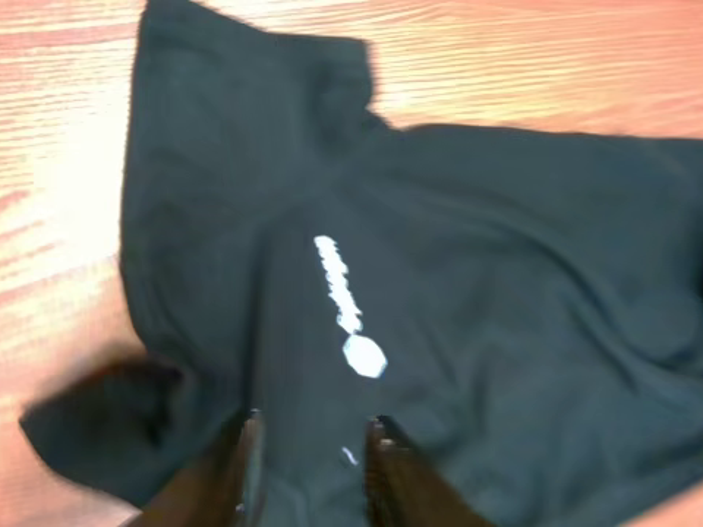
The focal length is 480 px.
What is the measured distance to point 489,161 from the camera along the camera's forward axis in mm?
366

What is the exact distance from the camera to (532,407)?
374 millimetres

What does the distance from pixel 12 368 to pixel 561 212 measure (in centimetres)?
39.7

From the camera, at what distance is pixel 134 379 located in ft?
0.922

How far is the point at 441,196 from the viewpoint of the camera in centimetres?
35.2

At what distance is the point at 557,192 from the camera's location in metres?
0.385

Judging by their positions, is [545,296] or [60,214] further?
[545,296]

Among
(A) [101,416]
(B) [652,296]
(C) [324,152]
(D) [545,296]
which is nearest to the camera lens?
(A) [101,416]

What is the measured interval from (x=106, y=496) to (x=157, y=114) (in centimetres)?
23.9

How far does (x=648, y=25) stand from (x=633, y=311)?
24.0 cm

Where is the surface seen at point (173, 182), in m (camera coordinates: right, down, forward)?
(-0.112, -0.051, 0.291)

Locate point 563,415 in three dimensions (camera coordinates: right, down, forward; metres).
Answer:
(0.164, 0.118, 0.382)

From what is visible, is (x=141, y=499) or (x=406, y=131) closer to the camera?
(x=141, y=499)

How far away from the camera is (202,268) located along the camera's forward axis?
0.973ft

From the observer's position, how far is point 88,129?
27.7cm

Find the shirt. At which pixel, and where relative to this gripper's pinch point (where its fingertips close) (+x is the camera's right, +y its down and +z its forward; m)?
[507, 251], offset (0.125, -0.043, 0.274)

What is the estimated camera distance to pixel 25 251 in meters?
0.266

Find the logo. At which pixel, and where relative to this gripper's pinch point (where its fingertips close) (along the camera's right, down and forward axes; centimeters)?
(352, 330), offset (0.8, 1.2, 23.3)

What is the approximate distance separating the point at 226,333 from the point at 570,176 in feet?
0.957
